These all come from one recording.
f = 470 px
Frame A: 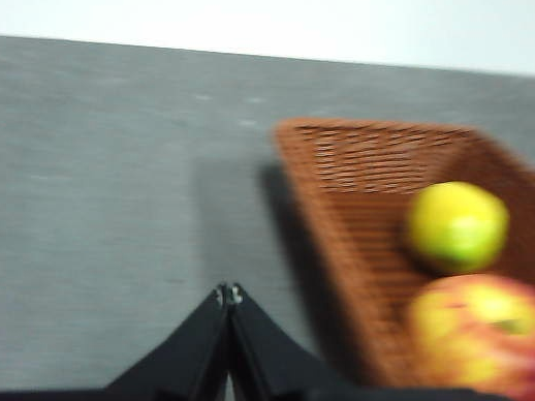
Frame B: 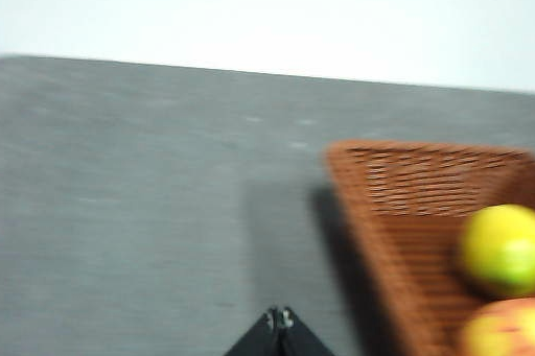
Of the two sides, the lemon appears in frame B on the right.
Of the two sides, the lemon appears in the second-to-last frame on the right.
